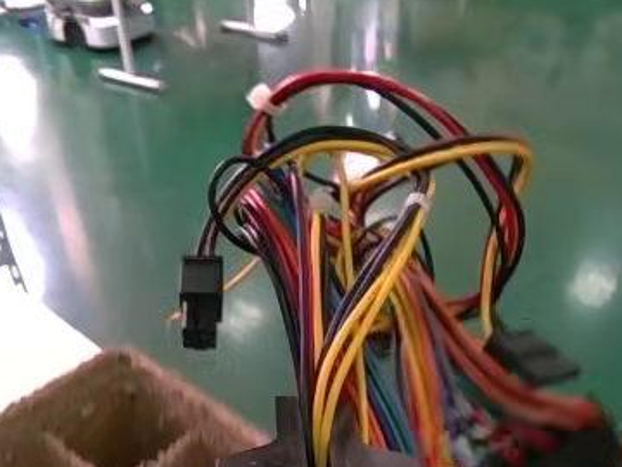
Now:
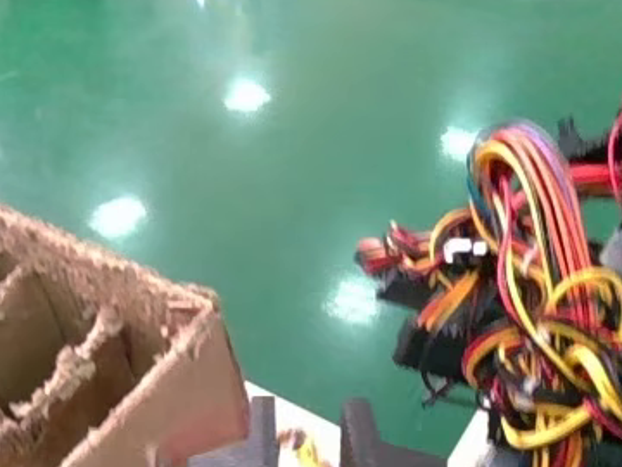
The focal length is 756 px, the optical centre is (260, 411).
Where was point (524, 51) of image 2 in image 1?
out of view
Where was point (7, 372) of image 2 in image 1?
out of view
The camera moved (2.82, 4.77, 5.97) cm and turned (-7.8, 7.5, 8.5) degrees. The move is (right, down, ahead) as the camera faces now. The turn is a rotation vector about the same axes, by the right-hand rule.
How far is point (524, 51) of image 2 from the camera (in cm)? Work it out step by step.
Same point in image 1: out of view, so can't triangulate
Depth ~ 260.5 cm
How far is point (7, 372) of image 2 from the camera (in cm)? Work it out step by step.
Same point in image 1: out of view, so can't triangulate
Depth ~ 49.8 cm
